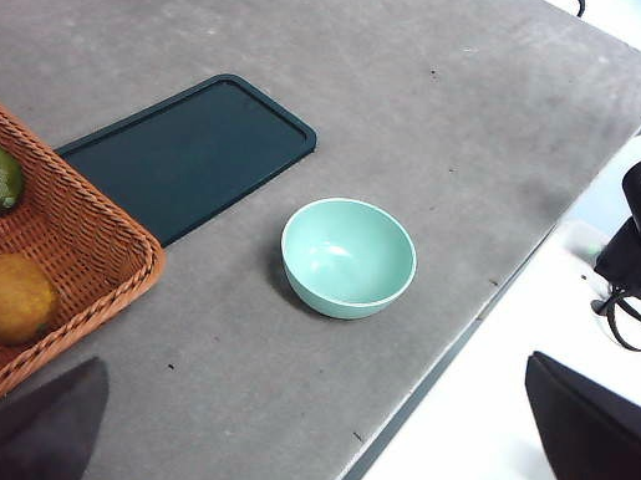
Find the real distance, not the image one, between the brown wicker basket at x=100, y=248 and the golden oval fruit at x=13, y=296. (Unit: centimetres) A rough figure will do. The distance separating the brown wicker basket at x=100, y=248 and the golden oval fruit at x=13, y=296 is roughly 8cm.
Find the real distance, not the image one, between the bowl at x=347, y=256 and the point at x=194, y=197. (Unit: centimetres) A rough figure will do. The distance separating the bowl at x=347, y=256 and the point at x=194, y=197 is roughly 17cm.
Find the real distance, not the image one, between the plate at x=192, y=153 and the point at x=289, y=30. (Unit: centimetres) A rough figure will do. The distance separating the plate at x=192, y=153 and the point at x=289, y=30 is roughly 30cm.
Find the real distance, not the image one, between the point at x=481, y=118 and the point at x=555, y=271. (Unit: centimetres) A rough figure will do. The distance separating the point at x=481, y=118 and the point at x=555, y=271 is roughly 25cm.
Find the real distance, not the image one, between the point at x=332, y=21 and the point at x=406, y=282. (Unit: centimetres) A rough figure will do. The distance separating the point at x=332, y=21 and the point at x=406, y=282 is roughly 50cm.
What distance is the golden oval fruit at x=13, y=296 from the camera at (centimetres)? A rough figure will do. The camera is separated from the golden oval fruit at x=13, y=296 by 41cm.
